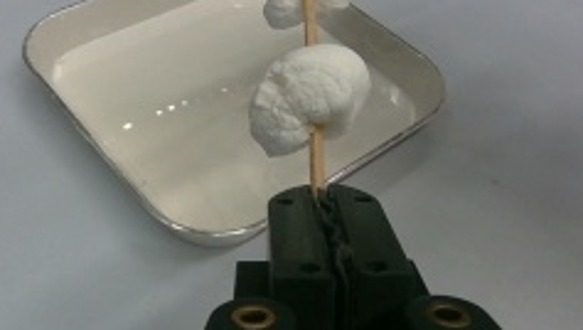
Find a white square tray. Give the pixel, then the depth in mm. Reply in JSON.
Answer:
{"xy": [116, 18], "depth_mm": 271}

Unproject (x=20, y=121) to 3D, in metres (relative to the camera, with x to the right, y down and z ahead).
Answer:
(-0.118, -0.019, 0.231)

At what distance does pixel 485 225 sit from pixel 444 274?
0.033 metres

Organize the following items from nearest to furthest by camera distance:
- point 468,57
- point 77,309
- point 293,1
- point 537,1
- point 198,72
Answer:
point 293,1
point 77,309
point 198,72
point 468,57
point 537,1

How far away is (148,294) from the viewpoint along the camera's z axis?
0.607 feet

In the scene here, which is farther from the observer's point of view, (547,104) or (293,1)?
(547,104)

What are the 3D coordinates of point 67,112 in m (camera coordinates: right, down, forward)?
(-0.089, -0.021, 0.212)

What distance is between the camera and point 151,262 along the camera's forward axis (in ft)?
0.635

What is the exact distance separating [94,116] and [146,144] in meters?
0.028

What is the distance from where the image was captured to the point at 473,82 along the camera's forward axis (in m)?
0.283

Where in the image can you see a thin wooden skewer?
[313, 161]

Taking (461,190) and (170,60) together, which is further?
(170,60)

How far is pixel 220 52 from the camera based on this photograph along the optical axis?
0.273 metres

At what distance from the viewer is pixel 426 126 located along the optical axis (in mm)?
258

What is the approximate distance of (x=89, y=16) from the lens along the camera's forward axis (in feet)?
0.858

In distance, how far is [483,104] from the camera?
0.898 ft

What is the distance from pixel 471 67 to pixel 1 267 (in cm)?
24.2

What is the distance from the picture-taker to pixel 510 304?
201 millimetres

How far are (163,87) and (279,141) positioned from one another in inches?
6.59
